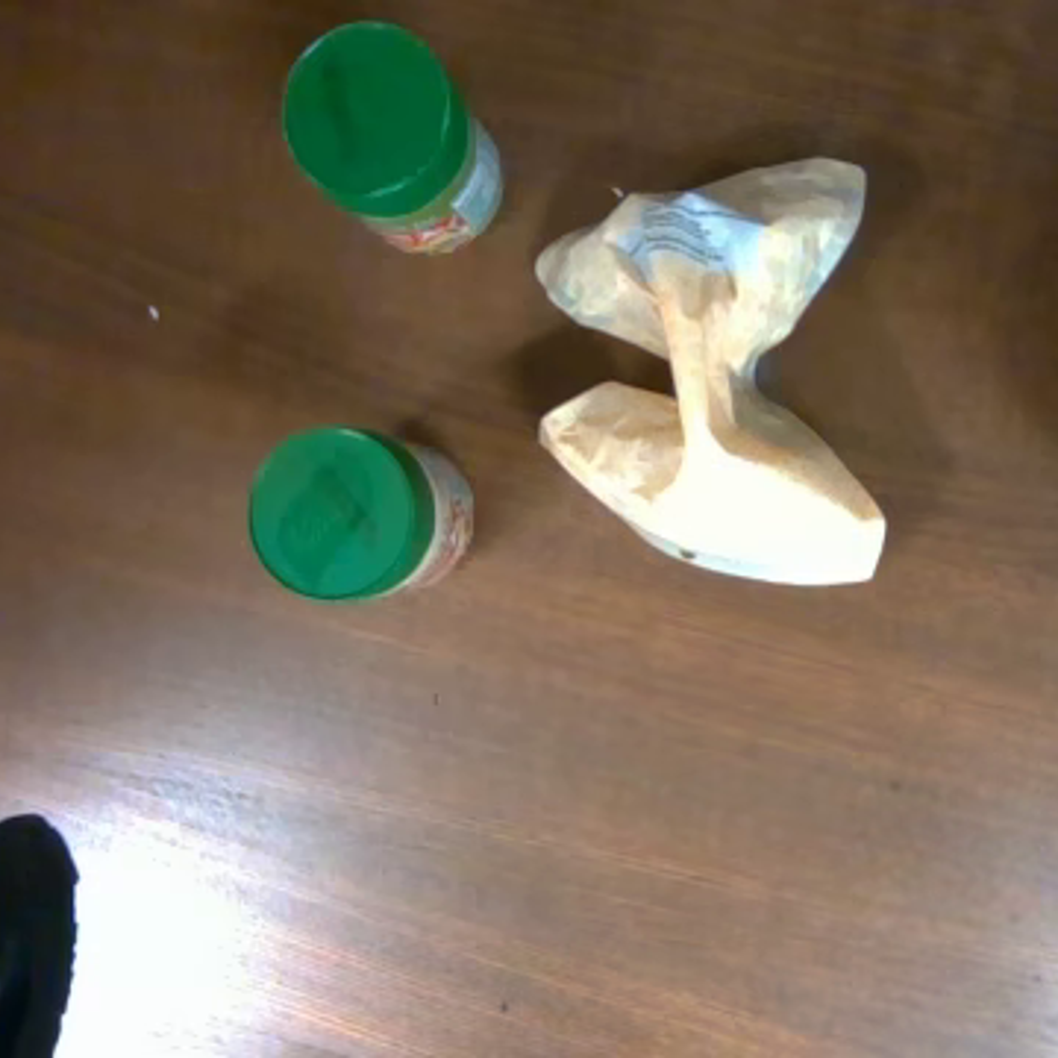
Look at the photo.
Q: What gripper opening do I need for the green lid located at (374, 101), in inches? A rough figure will do.
A: 3
